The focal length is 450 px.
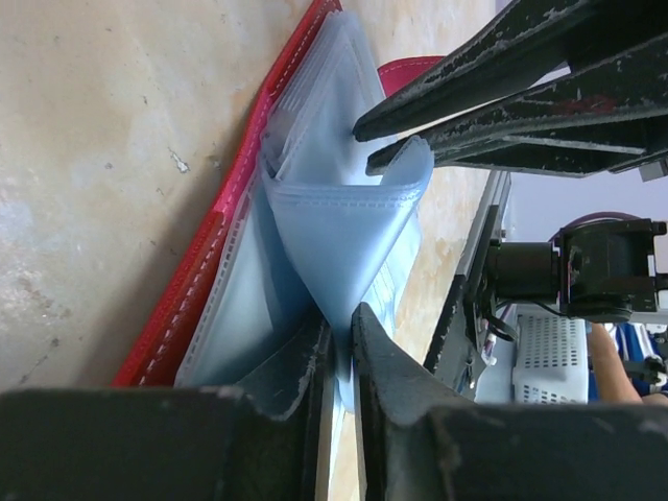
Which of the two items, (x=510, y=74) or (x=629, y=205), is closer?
(x=510, y=74)

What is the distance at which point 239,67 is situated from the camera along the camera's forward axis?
4.46 inches

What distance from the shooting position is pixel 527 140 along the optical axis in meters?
0.117

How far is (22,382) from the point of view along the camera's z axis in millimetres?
69

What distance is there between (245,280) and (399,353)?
37mm

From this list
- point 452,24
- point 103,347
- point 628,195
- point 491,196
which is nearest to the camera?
point 103,347

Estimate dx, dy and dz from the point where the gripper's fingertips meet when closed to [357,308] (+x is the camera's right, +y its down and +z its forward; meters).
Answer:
(0.004, -0.004, -0.027)

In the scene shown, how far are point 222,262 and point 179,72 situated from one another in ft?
0.136

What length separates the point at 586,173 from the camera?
0.475ft

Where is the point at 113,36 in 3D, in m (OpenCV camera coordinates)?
(-0.040, -0.039, 0.081)

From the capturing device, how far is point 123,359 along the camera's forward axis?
0.085m

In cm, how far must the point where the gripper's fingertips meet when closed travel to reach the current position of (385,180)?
5.2

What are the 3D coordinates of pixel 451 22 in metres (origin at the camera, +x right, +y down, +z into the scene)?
(0.085, -0.166, 0.325)

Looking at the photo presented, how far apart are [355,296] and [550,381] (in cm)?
70.1

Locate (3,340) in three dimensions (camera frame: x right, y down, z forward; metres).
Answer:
(-0.049, 0.013, 0.067)

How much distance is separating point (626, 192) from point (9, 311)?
0.780m

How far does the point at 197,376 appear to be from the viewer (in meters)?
0.090

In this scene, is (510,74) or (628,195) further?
(628,195)

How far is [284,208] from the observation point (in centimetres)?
11.0

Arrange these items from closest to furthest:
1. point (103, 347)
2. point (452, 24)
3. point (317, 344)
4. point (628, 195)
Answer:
point (103, 347) < point (317, 344) < point (452, 24) < point (628, 195)

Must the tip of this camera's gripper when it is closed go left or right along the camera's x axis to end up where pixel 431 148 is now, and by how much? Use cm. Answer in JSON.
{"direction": "right", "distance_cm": 2.4}

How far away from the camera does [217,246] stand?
9.8 cm

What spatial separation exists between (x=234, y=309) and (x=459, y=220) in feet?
0.983

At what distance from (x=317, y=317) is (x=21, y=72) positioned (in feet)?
0.273

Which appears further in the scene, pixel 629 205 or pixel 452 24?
pixel 629 205

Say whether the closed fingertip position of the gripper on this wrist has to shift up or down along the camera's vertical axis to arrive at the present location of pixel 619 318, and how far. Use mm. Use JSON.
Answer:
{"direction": "down", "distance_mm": 40}

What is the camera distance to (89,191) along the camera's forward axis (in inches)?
3.09
